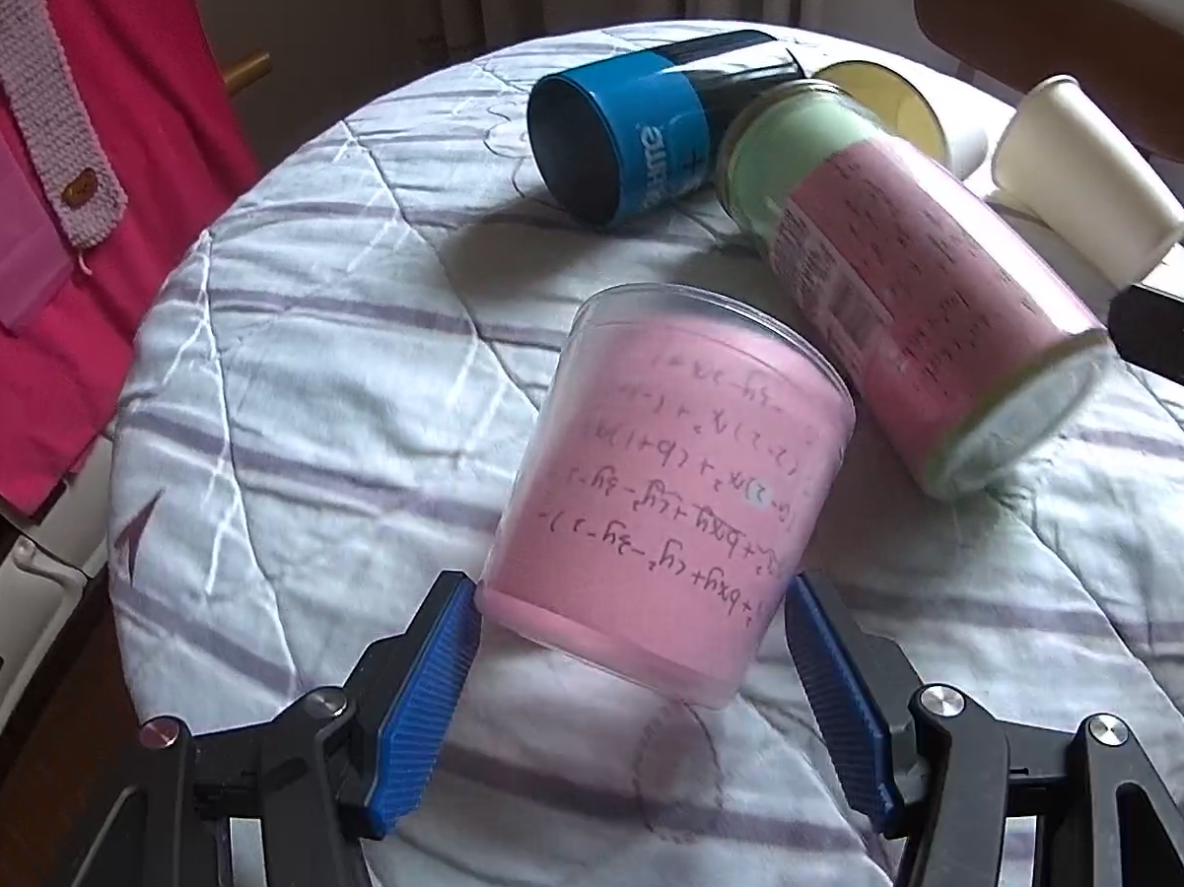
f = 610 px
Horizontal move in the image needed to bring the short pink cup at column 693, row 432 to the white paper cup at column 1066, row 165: right.
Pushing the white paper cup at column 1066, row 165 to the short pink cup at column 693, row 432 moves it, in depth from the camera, closer
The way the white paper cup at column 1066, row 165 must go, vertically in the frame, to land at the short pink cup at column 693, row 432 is down.
